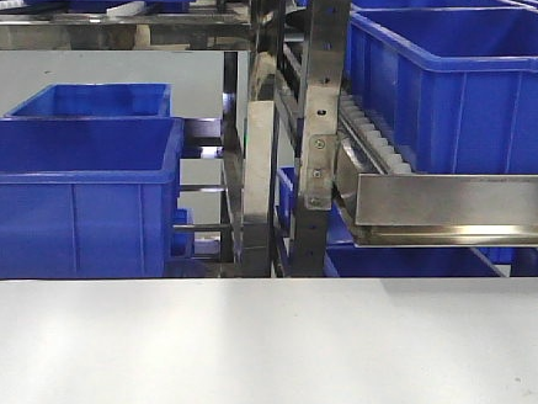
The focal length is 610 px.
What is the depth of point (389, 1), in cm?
162.8
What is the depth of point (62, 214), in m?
0.893
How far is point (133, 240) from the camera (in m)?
0.903
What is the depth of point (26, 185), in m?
0.878
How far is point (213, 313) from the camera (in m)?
0.789
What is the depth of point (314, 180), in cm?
90.0
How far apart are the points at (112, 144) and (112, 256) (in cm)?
33.4
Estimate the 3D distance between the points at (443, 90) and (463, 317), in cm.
29.7
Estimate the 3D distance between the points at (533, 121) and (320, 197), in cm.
30.8
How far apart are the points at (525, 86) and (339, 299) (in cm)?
35.9
